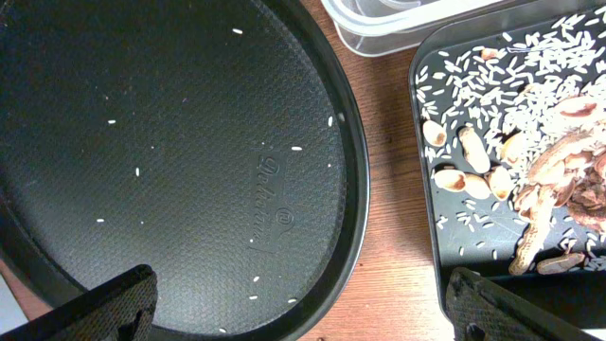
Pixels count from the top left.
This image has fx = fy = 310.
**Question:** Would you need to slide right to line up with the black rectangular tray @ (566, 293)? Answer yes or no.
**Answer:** Yes

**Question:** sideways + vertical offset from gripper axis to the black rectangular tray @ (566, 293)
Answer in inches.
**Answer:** Move the gripper 6.9 inches to the right and 3.4 inches down.

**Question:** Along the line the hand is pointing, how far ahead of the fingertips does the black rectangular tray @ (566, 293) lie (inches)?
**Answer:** Estimated 3.1 inches.

